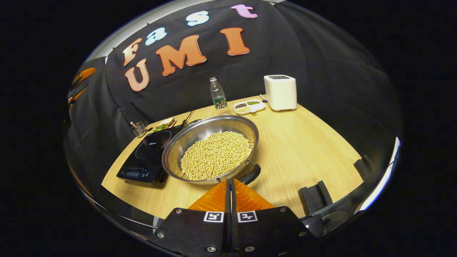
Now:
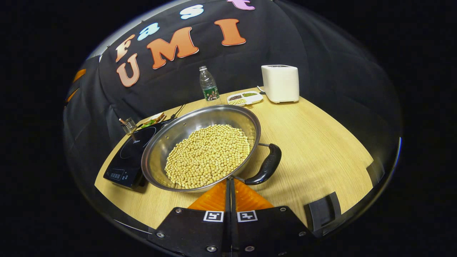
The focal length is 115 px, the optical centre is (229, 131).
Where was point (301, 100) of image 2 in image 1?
[298, 108]
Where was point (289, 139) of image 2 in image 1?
[286, 141]
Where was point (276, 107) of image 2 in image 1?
[277, 114]
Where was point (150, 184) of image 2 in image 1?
[169, 180]
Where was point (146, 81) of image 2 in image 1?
[156, 87]
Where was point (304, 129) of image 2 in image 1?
[299, 133]
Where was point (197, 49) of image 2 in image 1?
[204, 58]
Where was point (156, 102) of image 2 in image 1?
[165, 107]
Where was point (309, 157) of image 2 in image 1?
[301, 155]
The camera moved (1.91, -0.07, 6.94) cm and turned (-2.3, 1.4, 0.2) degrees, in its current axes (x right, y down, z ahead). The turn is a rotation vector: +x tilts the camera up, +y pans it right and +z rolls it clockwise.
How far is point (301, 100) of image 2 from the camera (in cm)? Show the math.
Match in image 1: (298, 108)
Lens distortion: too large to triangulate
Depth by eye ≈ 40.0 cm
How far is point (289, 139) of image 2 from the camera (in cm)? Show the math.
Match in image 1: (286, 141)
Lens distortion: too large to triangulate
Depth by eye ≈ 24.5 cm
